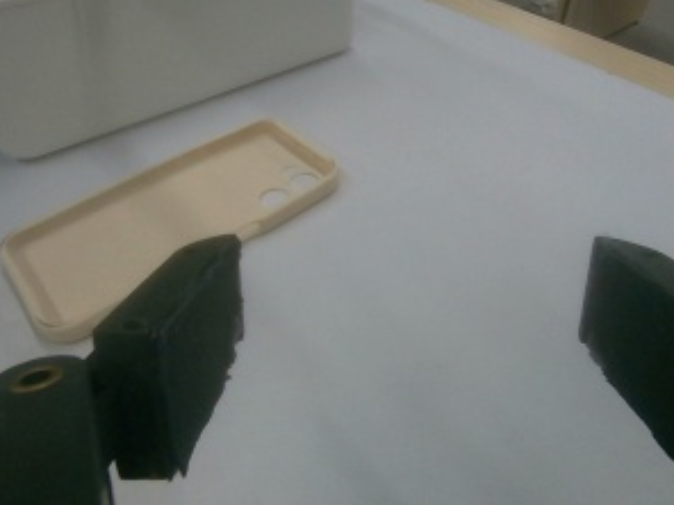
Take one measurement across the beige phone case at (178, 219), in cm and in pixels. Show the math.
Actual span ≈ 16.8 cm
Edges: (21, 298), (316, 151)
Span in pixels = sqrt((316 - 21)^2 + (298 - 151)^2) = 330 px
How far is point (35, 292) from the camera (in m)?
0.23
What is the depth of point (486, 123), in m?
0.33
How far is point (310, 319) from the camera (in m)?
0.23
